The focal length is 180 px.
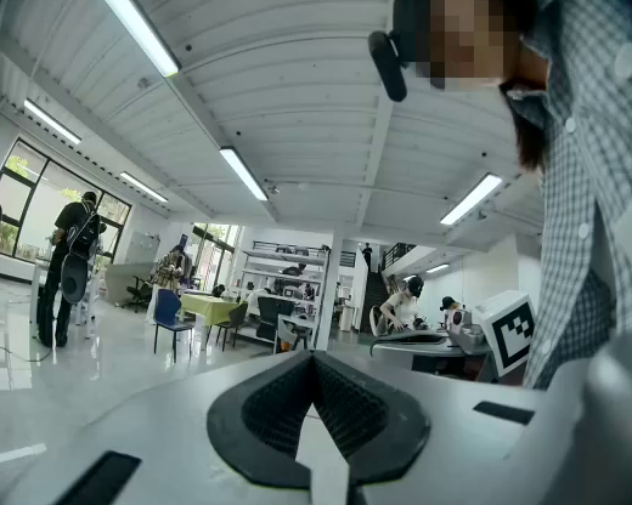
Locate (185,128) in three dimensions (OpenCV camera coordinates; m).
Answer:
(-1.697, -1.683, 1.859)

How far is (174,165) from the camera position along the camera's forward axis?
264.5 cm

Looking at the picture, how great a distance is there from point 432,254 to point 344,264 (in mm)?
2466

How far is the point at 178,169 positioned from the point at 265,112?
7.349ft

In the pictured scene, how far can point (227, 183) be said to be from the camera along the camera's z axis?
317.8cm

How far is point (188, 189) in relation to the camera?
11.380ft

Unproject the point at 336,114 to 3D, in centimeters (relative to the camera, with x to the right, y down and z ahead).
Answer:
(21.7, -143.9, 167.4)

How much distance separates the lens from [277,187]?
317.9cm

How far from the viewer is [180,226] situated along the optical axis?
15.915 feet

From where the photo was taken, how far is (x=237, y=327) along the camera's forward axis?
2.77m

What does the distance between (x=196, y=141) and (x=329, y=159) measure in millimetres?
1912

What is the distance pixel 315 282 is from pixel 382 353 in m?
3.29

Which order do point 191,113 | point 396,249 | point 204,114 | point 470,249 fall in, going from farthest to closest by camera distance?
point 396,249, point 470,249, point 204,114, point 191,113

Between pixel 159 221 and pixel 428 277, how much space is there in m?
8.43

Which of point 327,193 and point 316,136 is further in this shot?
point 327,193

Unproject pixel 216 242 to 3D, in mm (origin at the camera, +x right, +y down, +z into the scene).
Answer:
(-2749, -313, 4712)

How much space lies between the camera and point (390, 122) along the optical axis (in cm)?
162.8

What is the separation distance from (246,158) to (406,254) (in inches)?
192.00

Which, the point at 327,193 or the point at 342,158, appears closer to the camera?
the point at 342,158

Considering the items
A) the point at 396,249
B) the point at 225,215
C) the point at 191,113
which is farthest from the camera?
the point at 396,249

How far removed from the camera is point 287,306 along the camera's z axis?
3.46m

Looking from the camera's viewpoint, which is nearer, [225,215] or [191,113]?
[191,113]

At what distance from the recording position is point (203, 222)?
4379 mm
